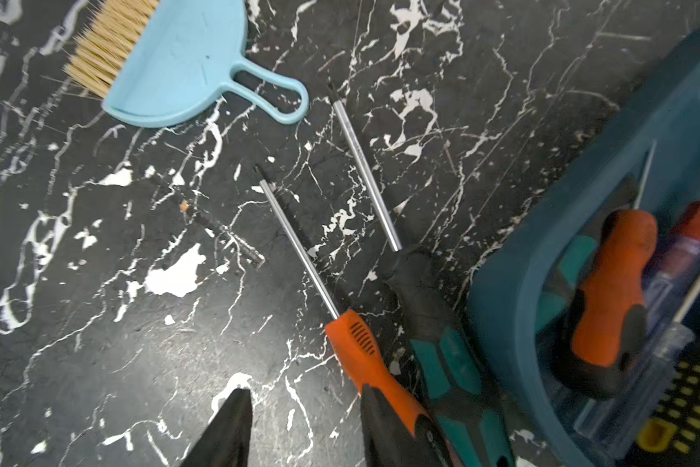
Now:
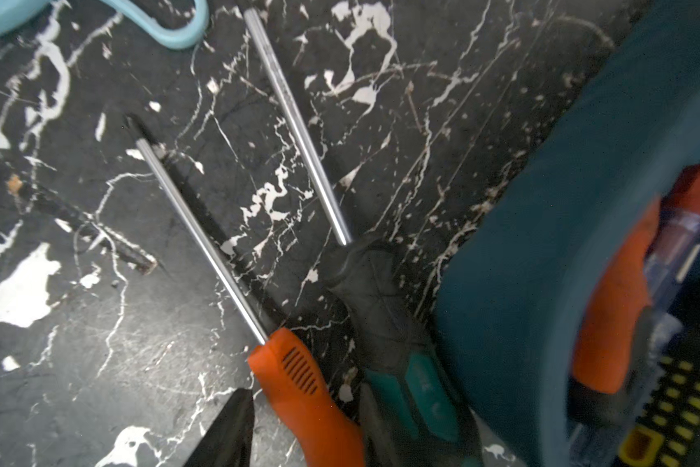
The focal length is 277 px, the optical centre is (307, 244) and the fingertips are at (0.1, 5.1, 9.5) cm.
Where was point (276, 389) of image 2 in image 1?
[344, 351]
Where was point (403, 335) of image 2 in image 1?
[439, 314]
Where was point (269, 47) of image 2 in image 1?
[348, 120]
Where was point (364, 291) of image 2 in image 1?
[410, 282]
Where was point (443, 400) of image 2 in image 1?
[469, 364]
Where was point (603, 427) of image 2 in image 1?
[604, 399]
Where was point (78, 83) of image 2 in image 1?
[226, 146]
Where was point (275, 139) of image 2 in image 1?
[348, 180]
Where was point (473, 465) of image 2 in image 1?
[493, 415]
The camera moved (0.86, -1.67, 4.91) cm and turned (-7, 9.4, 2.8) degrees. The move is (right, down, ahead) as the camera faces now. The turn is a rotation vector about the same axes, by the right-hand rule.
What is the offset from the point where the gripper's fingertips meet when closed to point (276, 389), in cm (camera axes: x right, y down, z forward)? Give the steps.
Match in image 1: (344, 351)
Lens distortion: small
Corrected for the turn = (344, 351) rotated by (7, -9.4, -2.8) degrees = (302, 312)
Shift in y = 312 − 389 = -77 px
Pixels from centre = 312 − 244 = 68 px
Depth = (focal length × move down − pixels from centre × move ahead) ÷ shift = (277 × (-1.67) − 68 × 4.91) ÷ (-77) = (-462.59 − 333.88) ÷ (-77) = -796.47 ÷ (-77) = 10.3 cm
Right of the camera ≈ -1.1 cm
Down from the camera ≈ 5.1 cm
From the fingertips = (right, down, depth) − fingertips = (-1.1, 5.1, 10.3) − (0.1, 5.1, 9.5) = (-1.2, 0.0, 0.8) cm
Between the fingers? maybe
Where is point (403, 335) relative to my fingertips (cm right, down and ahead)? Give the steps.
Match in image 1: (439, 314)
Lens distortion: small
Corrected for the turn = (439, 314) rotated by (7, -9.4, -2.8) degrees = (387, 271)
Shift in y = 271 − 335 = -64 px
Pixels from centre = 271 − 244 = 27 px
Depth = (focal length × move down − pixels from centre × move ahead) ÷ shift = (277 × (-1.67) − 27 × 4.91) ÷ (-64) = (-462.59 − 132.57) ÷ (-64) = -595.16 ÷ (-64) = 9.3 cm
Right of the camera ≈ 3.3 cm
Down from the camera ≈ 2.9 cm
From the fingertips = (right, down, depth) − fingertips = (3.3, 2.9, 9.3) − (0.1, 5.1, 9.5) = (3.2, -2.2, -0.2) cm
Between the fingers? no
